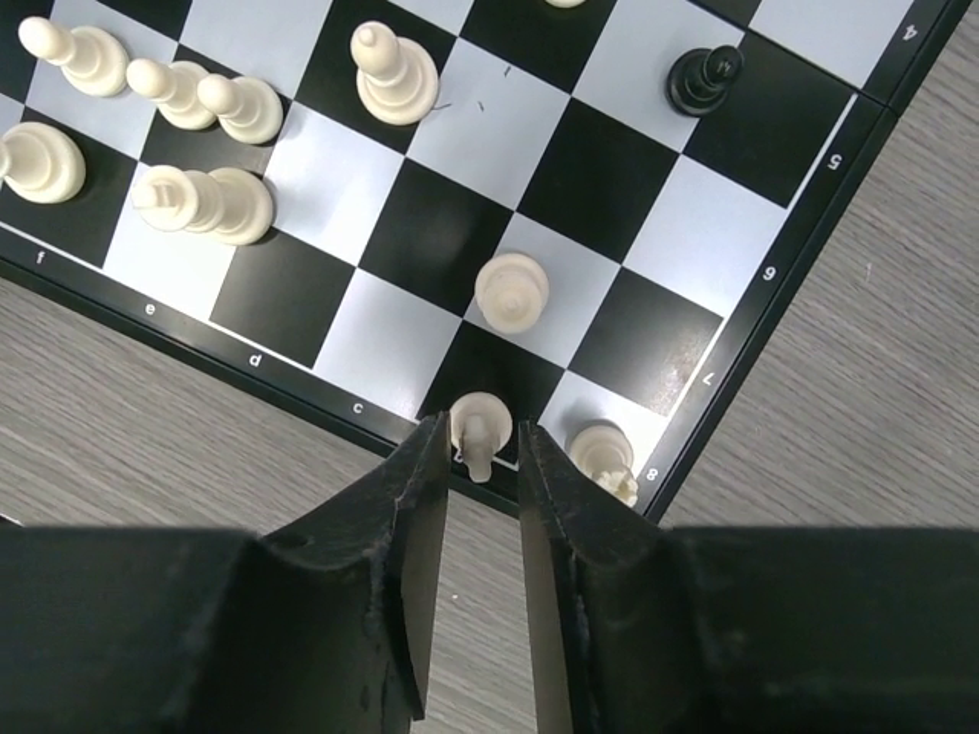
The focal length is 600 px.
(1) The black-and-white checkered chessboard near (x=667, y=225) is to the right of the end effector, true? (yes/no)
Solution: yes
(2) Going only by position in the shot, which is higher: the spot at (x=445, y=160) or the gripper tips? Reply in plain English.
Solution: The spot at (x=445, y=160) is higher in the shot.
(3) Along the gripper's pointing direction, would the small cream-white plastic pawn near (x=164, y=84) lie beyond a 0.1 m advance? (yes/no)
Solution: no
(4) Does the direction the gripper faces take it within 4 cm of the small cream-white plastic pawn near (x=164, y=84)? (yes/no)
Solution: no
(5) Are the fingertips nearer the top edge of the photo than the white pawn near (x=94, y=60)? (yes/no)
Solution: No.
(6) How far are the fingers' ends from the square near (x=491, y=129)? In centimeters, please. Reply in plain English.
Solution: The distance separating the square near (x=491, y=129) from the fingertips is 7.8 cm.
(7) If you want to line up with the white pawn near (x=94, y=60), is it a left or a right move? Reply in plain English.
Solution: The side of the gripper that the white pawn near (x=94, y=60) is on is the left.
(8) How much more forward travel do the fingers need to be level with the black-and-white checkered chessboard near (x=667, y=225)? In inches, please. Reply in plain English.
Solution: The remaining forward travel before the fingers are even with the black-and-white checkered chessboard near (x=667, y=225) is 1.8 in.
